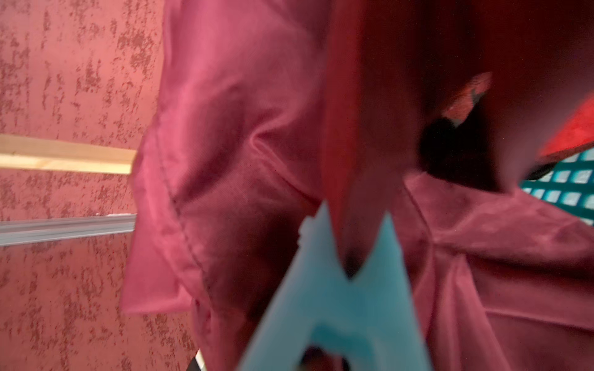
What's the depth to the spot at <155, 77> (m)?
0.437 metres
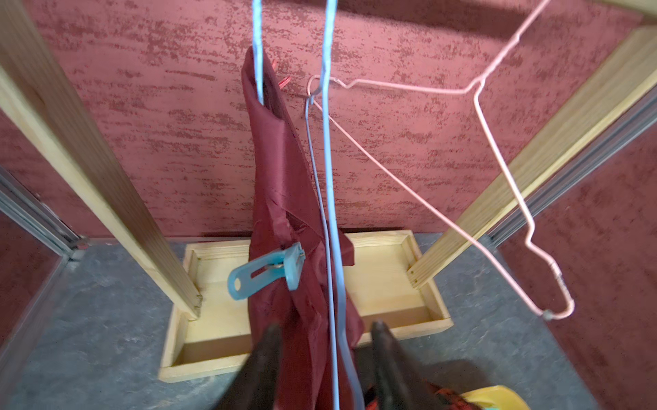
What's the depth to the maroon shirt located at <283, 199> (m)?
0.129 metres
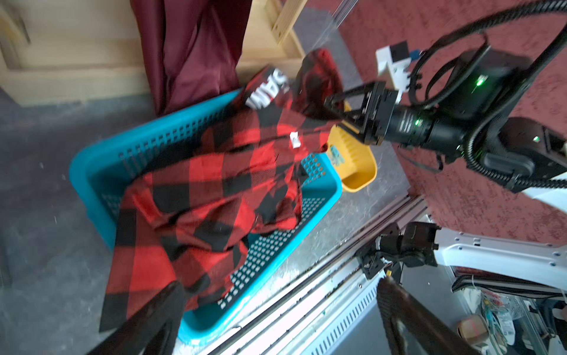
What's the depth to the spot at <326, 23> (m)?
0.745 metres
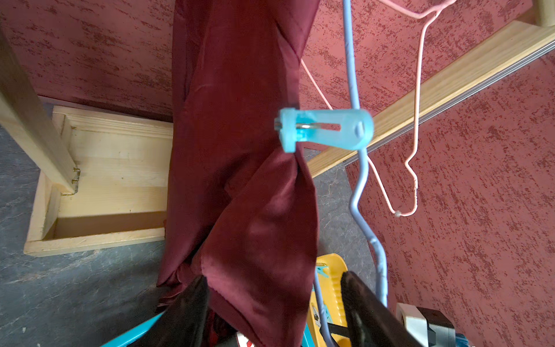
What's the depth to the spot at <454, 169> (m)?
0.597 metres
